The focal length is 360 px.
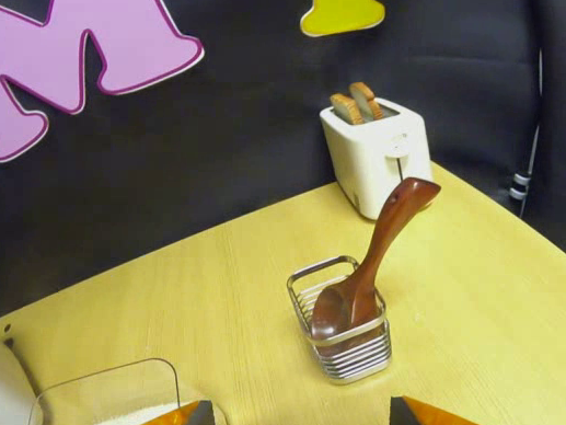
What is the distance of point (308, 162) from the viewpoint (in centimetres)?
66.3

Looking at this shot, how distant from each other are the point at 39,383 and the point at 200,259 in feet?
1.29

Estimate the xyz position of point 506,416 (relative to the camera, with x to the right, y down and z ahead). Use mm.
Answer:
(206, 201, 220)

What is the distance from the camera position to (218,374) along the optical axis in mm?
373

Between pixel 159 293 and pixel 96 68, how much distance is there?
412mm

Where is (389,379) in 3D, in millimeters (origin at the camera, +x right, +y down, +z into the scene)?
(107, 186, 303)

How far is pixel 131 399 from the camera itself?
1.046 ft

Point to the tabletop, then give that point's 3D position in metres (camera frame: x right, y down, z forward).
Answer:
(547, 336), at (0.283, 0.137, 0.273)

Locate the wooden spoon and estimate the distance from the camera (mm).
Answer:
(376, 249), 273 mm

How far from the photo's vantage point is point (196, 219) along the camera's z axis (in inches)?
25.91

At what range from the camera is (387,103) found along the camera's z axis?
22.30 inches

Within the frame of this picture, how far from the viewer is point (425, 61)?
0.57 metres

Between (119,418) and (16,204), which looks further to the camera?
(16,204)

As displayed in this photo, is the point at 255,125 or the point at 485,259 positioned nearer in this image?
the point at 485,259

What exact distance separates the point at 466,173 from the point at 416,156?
0.30 meters

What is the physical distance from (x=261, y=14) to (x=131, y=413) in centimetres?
61.7

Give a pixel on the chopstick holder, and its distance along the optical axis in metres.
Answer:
(341, 336), 0.275 metres

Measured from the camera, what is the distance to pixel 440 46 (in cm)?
54.3

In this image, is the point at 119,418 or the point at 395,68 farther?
the point at 395,68

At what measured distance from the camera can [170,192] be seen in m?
0.60
